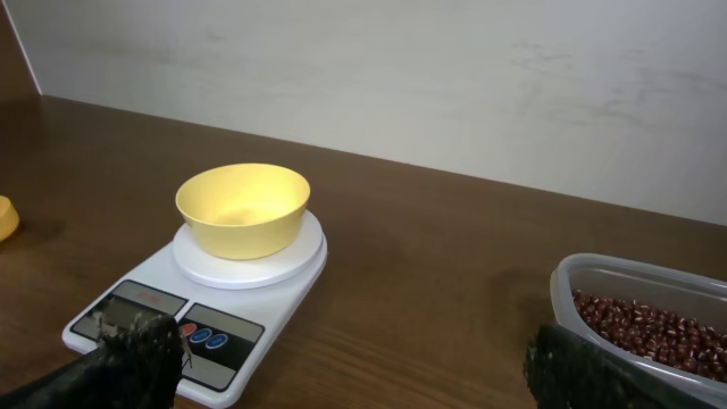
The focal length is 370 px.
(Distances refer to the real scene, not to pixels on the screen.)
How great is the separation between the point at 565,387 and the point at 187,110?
2.660ft

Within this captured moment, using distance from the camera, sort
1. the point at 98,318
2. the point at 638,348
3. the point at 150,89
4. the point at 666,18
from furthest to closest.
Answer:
the point at 150,89 > the point at 666,18 > the point at 98,318 > the point at 638,348

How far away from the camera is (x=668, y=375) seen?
0.21 metres

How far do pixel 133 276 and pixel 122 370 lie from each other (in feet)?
0.97

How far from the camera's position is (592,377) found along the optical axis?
72 mm

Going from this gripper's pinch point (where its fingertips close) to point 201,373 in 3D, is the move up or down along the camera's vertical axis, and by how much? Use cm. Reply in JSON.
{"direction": "down", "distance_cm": 8.3}

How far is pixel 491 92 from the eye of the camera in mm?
545

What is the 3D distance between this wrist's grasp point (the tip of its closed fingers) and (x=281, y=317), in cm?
21.8

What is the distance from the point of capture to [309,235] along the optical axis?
0.37 meters

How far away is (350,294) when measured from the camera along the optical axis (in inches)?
13.96

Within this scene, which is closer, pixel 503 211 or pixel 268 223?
pixel 268 223

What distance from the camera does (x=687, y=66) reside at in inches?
17.92

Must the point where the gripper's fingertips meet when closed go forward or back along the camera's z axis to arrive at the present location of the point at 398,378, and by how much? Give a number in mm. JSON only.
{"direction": "forward", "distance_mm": 183}

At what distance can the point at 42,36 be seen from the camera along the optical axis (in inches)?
31.23

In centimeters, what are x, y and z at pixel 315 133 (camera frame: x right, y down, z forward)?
(-8.2, -12.8, 67.4)

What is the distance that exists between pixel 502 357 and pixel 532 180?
0.36m

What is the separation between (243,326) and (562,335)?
0.25 meters

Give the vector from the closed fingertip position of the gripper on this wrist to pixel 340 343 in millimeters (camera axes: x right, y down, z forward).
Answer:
(-16, 80, 208)

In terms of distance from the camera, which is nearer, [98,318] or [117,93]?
[98,318]

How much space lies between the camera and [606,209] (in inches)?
21.21

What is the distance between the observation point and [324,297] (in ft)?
1.15

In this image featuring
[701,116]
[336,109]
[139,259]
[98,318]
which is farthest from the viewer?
[336,109]

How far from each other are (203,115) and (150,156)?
0.558 ft

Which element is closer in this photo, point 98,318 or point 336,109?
point 98,318

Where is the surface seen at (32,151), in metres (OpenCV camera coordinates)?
(-0.530, -0.084, 0.590)

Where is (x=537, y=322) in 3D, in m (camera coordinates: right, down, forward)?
(0.163, 0.109, 0.337)

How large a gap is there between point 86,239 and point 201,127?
38.3 centimetres
